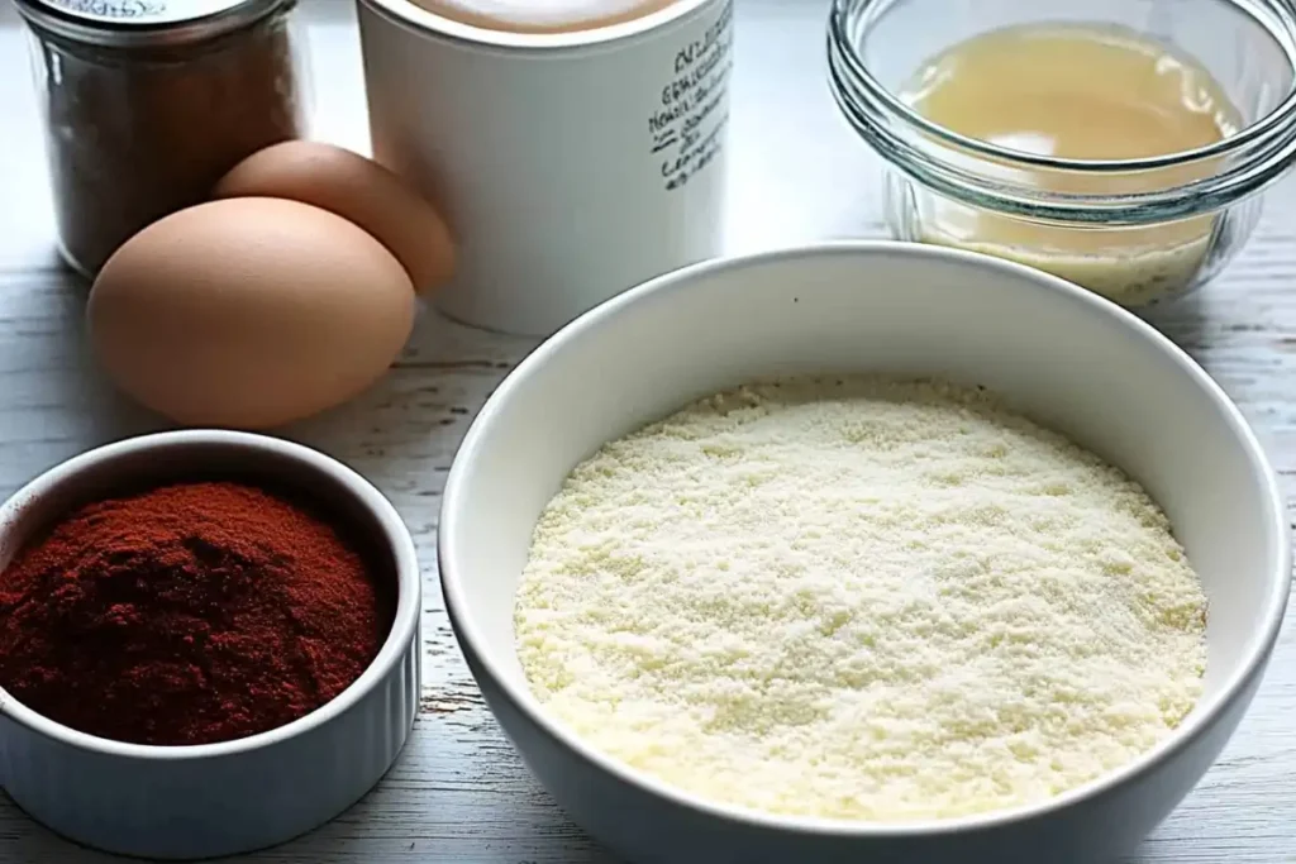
Prompt: I'd like to know the width of the brown egg @ (248,313).
A. 42 millimetres
B. 78 millimetres
Response: A. 42 millimetres

Prompt: bigger one? the brown egg @ (248,313) vs the dry ingredient in bowl @ (862,606)
A. the dry ingredient in bowl
B. the brown egg
Response: A. the dry ingredient in bowl

Prompt: Give me the depth of the brown egg @ (248,313).
A. 271 millimetres
B. 78 millimetres
C. 145 millimetres
D. 506 millimetres
Response: D. 506 millimetres

